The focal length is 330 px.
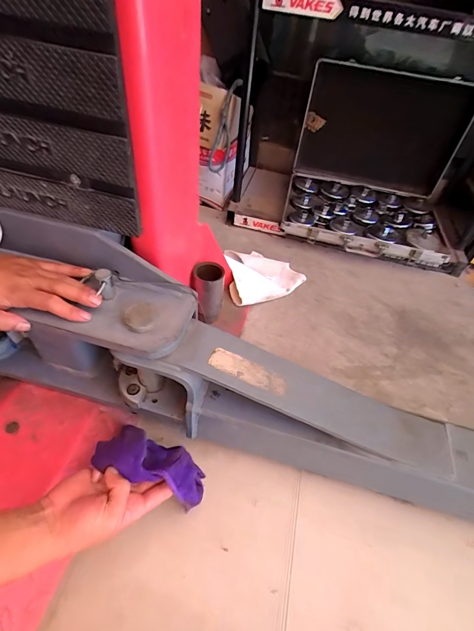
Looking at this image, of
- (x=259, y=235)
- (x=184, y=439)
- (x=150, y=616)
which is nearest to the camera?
(x=150, y=616)

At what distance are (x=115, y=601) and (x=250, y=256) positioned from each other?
725 mm

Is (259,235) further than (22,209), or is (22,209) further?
(259,235)

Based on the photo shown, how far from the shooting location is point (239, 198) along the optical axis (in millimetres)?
1055

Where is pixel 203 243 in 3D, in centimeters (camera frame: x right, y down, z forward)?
(-6.7, -14.3, 65.4)

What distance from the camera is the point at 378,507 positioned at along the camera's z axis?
1.614 ft

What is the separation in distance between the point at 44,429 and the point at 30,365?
109 millimetres

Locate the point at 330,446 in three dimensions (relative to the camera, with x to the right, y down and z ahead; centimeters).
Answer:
(12.9, 18.1, 45.5)

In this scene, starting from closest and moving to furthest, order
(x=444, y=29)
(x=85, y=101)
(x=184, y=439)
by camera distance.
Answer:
(x=85, y=101)
(x=184, y=439)
(x=444, y=29)

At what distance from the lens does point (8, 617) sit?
373mm

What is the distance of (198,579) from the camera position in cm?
43.7

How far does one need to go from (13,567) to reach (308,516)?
36.6 cm

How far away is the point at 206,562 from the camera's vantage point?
44.8 centimetres

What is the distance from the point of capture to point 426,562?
468 mm

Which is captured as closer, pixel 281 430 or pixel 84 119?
pixel 84 119

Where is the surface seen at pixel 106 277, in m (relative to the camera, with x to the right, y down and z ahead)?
(-0.169, -0.049, 0.427)

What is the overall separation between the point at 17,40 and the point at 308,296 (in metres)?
0.681

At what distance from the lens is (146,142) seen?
0.384m

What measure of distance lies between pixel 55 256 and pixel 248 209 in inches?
26.05

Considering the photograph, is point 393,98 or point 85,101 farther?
point 393,98

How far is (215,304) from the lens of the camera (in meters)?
0.669

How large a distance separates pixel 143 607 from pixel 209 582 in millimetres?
85

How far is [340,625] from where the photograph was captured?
0.416 meters
